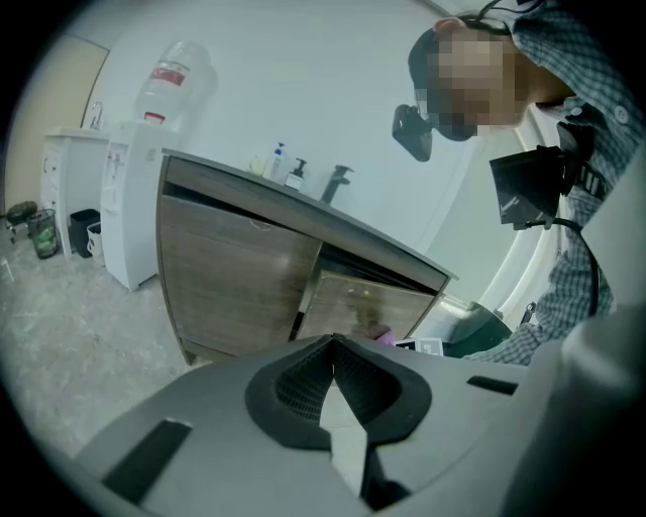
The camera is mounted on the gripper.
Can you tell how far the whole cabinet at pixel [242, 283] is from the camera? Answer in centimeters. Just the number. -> 32.2
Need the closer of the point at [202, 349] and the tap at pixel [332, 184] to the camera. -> point at [202, 349]
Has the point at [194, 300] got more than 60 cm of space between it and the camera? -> Nope
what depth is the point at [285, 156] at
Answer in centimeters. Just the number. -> 62.0
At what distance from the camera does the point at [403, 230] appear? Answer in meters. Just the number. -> 0.817
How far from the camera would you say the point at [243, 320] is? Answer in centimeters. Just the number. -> 36.5
